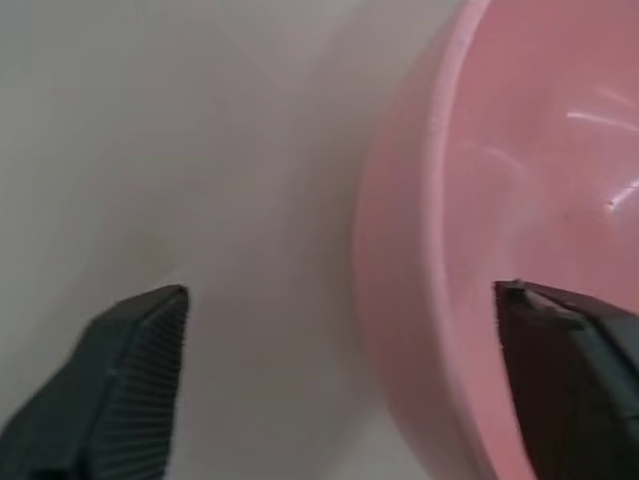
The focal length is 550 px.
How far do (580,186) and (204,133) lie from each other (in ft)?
0.367

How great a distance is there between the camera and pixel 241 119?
135 millimetres

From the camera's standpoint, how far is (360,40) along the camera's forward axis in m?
0.157

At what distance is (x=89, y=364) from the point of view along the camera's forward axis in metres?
0.068

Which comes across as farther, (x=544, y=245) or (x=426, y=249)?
(x=544, y=245)

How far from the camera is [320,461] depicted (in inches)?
4.72

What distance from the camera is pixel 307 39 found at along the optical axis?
0.149 meters

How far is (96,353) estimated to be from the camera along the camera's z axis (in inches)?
2.74

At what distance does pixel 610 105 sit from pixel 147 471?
15.3 centimetres

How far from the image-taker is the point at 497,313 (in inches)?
3.85

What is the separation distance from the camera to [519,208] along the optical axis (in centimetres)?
15.7

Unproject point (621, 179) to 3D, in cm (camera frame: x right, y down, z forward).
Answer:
(9.1, -1.8, 16.7)

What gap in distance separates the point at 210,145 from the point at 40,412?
0.266ft

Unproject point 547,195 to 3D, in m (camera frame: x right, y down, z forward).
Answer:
(0.066, -0.013, 0.161)

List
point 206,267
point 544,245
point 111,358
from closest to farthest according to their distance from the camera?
point 111,358 → point 206,267 → point 544,245

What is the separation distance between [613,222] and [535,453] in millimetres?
108

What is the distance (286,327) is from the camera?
12.6cm

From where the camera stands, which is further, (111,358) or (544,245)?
(544,245)

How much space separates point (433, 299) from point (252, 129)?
7.4 cm

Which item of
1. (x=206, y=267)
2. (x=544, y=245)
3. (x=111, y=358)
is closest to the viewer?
(x=111, y=358)

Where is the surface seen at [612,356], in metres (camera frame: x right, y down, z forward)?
(0.037, 0.015, 0.070)
